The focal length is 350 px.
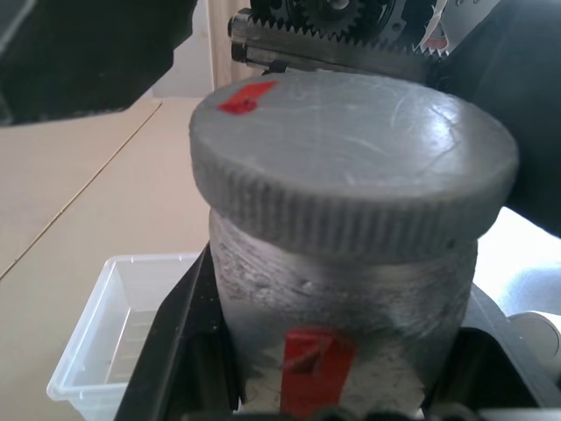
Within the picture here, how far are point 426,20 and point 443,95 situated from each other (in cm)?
4.6

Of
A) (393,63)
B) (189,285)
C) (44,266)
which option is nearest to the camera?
(189,285)

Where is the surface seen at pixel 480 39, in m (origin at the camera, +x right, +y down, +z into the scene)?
(0.037, -0.032, 0.063)

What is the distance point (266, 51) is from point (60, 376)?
174 millimetres

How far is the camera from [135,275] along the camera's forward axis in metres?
0.25

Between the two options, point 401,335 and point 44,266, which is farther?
point 44,266

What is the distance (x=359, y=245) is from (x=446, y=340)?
0.03 m

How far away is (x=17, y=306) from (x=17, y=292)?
0.02m

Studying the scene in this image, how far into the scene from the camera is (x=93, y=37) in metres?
0.07

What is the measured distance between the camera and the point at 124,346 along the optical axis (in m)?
0.23

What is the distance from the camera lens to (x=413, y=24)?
0.319 feet

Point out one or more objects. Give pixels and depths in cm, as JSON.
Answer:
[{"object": "silvery-grey jar", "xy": [342, 289], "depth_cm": 5.4}]

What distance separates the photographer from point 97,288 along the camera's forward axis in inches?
8.73

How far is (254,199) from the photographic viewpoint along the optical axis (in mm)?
52

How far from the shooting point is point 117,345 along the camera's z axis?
230 millimetres

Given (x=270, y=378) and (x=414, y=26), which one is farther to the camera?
(x=414, y=26)

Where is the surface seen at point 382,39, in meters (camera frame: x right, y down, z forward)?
(0.029, -0.049, 0.097)

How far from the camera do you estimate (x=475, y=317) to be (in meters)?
0.06
